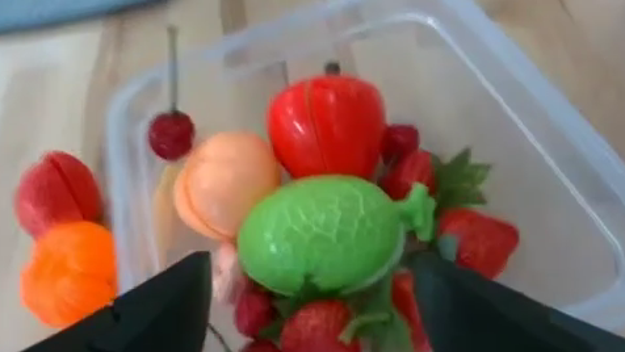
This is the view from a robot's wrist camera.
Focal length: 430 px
1. Along the viewing direction, how far away is the spot at (507, 172), in m? Reply in plain English.
It's about 0.223 metres away.
2. Need the closer of the spot at (298, 166) and the spot at (496, 183) to the camera. Reply in plain English.
Pretty sure it's the spot at (298, 166).
3. What's the camera depth reading for the spot at (557, 166), in m? Reply in plain English.
0.222 metres, roughly.
